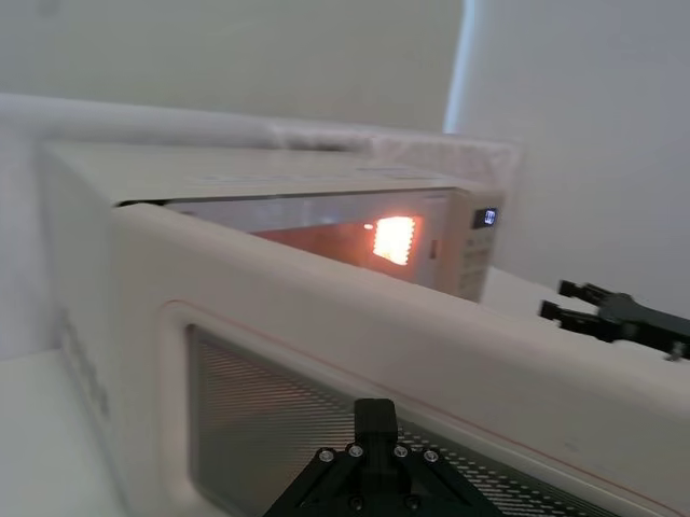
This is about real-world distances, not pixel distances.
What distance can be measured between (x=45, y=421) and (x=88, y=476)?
9.2 cm

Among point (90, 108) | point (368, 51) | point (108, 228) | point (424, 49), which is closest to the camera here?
point (108, 228)

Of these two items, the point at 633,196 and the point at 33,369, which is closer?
the point at 33,369

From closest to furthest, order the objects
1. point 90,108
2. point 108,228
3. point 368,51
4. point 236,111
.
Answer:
point 108,228 < point 90,108 < point 236,111 < point 368,51

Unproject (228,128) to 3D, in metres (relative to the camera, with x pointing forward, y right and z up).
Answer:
(0.574, -0.163, 0.175)

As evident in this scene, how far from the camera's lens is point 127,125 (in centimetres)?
49.1

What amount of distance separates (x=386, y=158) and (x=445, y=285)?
0.360 meters

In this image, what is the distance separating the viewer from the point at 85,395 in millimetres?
427

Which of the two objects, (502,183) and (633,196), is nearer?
(633,196)

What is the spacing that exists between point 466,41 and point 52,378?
1131 mm

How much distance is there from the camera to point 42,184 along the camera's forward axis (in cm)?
45.1

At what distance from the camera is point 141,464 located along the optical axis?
291 millimetres

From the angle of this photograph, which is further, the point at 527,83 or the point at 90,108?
the point at 527,83

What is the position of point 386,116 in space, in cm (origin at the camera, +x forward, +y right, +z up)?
(95.0, 8.3, 31.5)

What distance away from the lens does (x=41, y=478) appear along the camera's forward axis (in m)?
0.363

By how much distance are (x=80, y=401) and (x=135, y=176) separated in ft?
0.934

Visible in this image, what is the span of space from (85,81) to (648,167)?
1.029m

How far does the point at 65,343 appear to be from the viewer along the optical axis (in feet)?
1.607

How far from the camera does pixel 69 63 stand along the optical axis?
51.0 centimetres

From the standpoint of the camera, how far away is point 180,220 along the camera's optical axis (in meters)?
0.231

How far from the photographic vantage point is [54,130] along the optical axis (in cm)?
44.7

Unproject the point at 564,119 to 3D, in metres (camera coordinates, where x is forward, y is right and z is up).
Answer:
(0.996, 0.505, 0.327)

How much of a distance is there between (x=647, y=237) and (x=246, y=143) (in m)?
0.858
